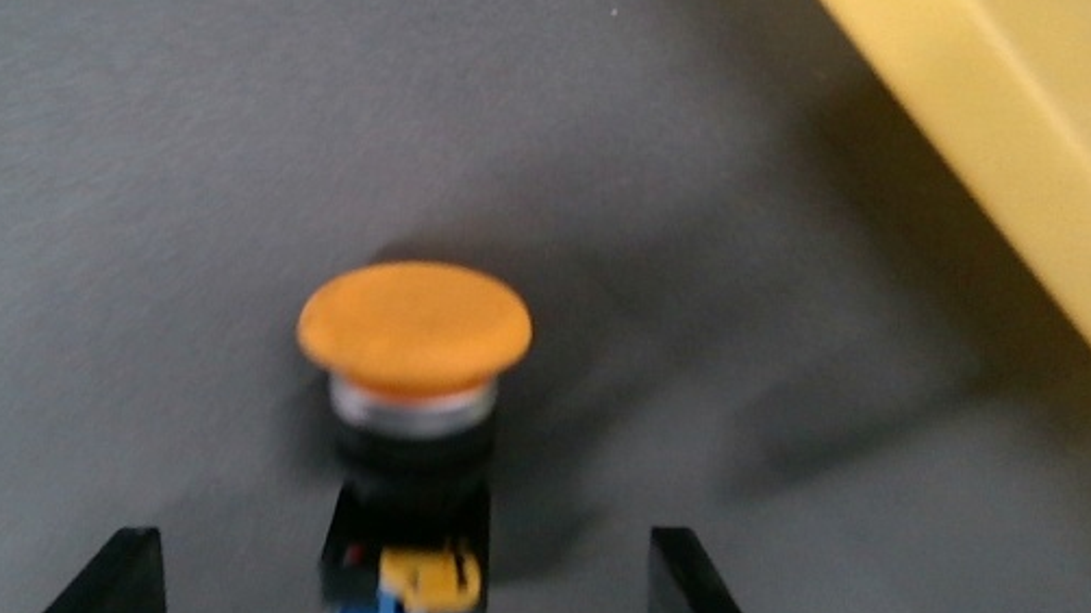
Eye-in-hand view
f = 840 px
Grasp planning: width of the yellow-capped button at (x=403, y=329)? Tell me briefly.
Answer: Maybe 3.9 centimetres.
Tell me the distance from the viewpoint to the yellow-capped button at (x=403, y=329). Tell me briefly.
Answer: 13.6 centimetres or so.
